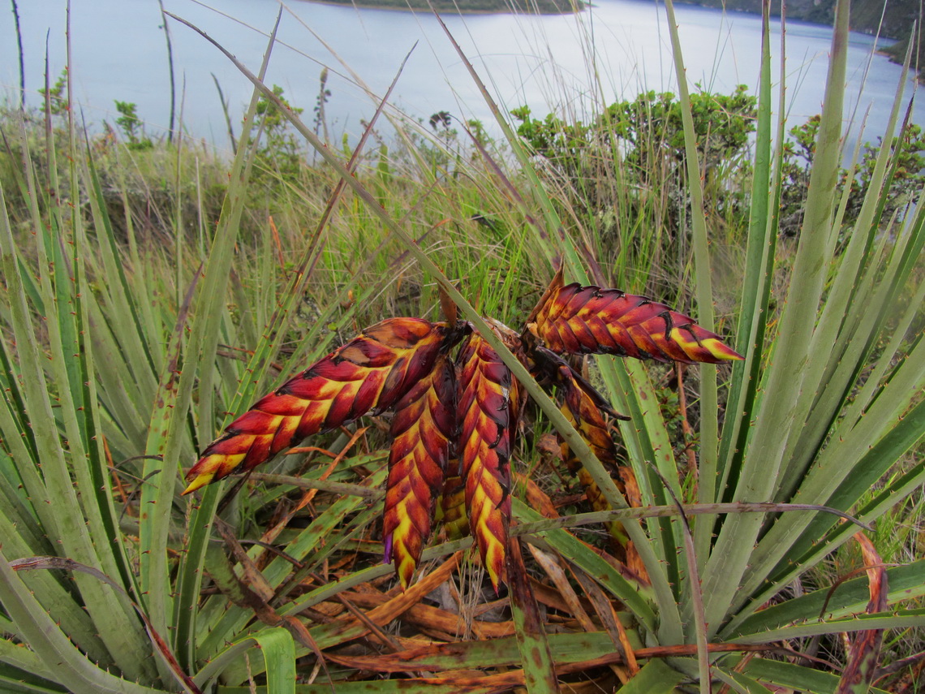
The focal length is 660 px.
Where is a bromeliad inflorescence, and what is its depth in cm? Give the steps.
Position in the image: (465, 411)
Opposite edges: (187, 476), (733, 351)
Size in pixels = sqrt((733 - 187)^2 + (476 - 351)^2) = 560 px
Actual size ≈ 38.0 cm
Distance from the camera = focal length * actual size / size in pixels = 660 * 38.0 / 560 = 44.8 cm
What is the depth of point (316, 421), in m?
0.424
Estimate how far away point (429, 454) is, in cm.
44.9
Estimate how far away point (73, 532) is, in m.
0.573
